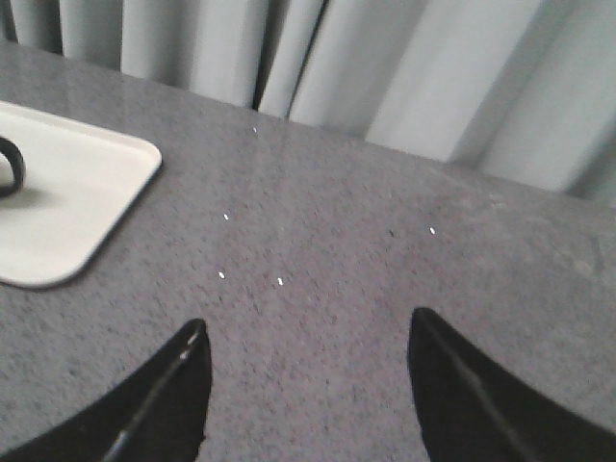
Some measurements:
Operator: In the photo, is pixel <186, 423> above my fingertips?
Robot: no
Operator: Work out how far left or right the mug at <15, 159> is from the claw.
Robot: left by 9.6 inches
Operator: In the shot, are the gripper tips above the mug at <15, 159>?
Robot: no
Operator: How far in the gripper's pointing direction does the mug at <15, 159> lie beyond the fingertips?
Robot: 11.3 inches
